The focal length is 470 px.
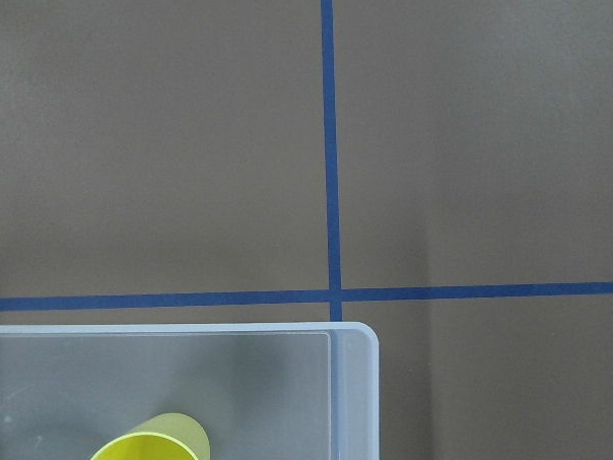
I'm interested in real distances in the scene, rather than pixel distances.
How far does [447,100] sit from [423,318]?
0.615 feet

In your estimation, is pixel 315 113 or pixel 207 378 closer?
pixel 207 378

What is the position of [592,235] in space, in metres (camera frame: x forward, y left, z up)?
(0.404, -0.247, -0.004)

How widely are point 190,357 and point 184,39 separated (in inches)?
10.26

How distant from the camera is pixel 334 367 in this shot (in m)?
0.375

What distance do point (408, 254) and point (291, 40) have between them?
20.6 cm

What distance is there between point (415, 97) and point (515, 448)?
30.2 cm

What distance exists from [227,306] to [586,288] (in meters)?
0.302

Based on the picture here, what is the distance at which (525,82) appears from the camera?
0.414 metres

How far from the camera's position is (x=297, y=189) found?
0.390m

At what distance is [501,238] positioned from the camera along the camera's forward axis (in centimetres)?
39.8

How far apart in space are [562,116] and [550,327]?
18.4 centimetres

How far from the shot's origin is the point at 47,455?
353 millimetres

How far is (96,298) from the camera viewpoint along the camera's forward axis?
0.369 metres

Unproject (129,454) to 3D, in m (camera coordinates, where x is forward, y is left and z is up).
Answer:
(0.342, 0.129, -0.163)

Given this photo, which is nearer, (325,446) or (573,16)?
(325,446)

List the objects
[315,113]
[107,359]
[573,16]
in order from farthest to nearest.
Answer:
1. [573,16]
2. [315,113]
3. [107,359]

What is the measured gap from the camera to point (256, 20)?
402mm

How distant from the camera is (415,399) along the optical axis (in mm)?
378

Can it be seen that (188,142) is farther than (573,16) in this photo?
No

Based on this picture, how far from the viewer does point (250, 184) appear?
1.270 feet

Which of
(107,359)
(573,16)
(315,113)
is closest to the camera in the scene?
(107,359)

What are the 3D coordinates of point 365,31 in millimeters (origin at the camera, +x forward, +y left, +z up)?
(408, -51, 171)
